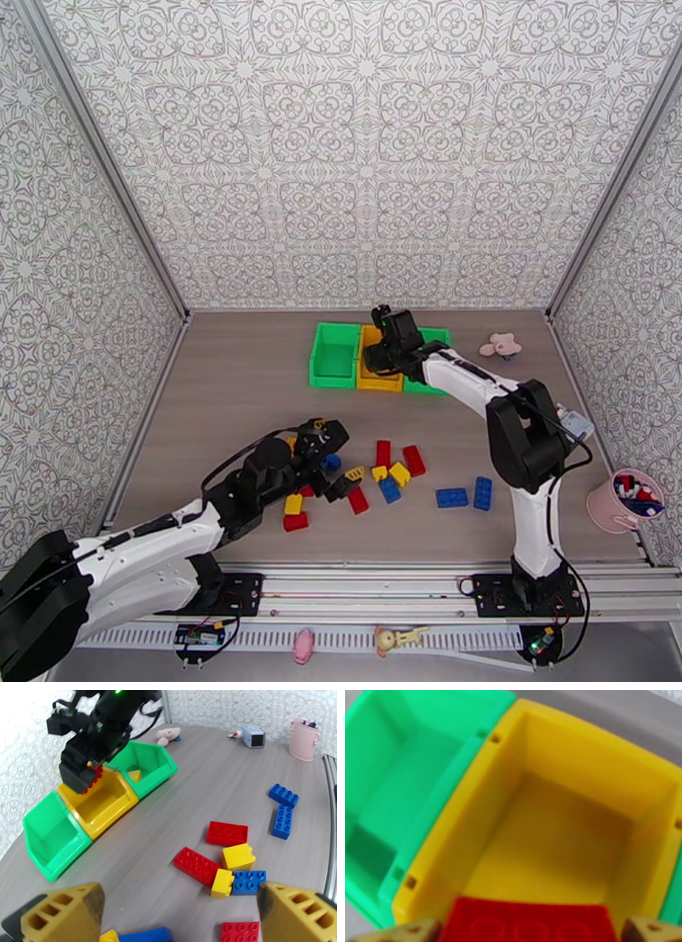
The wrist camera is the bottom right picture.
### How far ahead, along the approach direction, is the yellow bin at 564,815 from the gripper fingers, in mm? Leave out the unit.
125

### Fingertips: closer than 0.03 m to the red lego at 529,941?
Yes.

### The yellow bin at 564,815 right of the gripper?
Yes.

